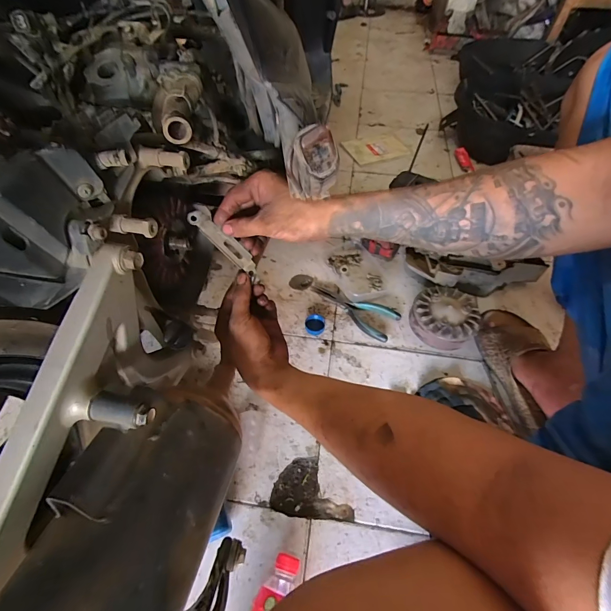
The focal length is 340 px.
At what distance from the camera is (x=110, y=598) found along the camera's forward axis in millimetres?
197

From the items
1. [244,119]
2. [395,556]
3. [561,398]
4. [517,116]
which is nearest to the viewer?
[395,556]

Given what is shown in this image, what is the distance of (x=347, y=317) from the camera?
71.7 cm

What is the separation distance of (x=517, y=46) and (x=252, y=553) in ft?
6.722

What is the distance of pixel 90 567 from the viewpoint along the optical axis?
0.205 meters

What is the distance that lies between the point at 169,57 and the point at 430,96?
1.429m

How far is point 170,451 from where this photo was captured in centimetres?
26.3

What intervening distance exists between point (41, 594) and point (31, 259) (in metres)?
0.202

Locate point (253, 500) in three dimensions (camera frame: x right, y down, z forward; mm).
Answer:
(-79, 295, 518)

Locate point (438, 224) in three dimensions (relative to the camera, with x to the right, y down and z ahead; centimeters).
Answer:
(13.1, -8.1, 33.9)

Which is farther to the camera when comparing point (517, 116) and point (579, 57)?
point (579, 57)

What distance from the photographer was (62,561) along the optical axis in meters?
0.208

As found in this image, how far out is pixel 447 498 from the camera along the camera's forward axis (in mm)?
199

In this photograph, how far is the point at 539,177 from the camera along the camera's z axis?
0.297 meters

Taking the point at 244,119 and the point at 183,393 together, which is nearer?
the point at 183,393

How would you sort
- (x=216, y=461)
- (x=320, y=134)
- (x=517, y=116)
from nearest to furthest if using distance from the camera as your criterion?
(x=320, y=134), (x=216, y=461), (x=517, y=116)

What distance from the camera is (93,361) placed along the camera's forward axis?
26.5cm

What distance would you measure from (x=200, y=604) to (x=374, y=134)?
133.1 centimetres

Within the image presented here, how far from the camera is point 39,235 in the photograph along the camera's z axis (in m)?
0.227

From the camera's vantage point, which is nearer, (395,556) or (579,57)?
(395,556)

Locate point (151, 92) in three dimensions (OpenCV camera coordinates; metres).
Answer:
(-0.174, -0.241, 0.388)

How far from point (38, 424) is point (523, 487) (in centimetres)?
30.7

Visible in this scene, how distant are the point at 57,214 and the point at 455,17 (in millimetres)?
2371
